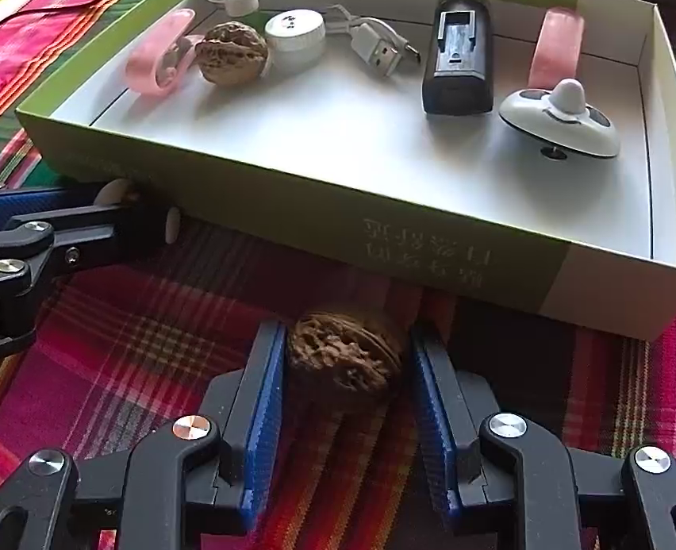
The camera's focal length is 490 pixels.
The z-distance from the camera to the point at (478,512) is 0.070 m.
The actual distance between the point at (339,9) and the point at (53,147) is close to 0.144 m.
The estimated depth of the point at (53,147) from the camera is 0.166 m.
Going straight from the point at (44,209) to the point at (651,340) covers 0.193 m.
Measured from the camera, the point at (44,209) is 0.141 m away.
From the look of it, the point at (97,447) is 0.125 m from the camera.
From the lens, the point at (651,340) is about 0.119 m away.
Between the point at (339,9) and the point at (651,371), the one closer to the camera is the point at (651,371).
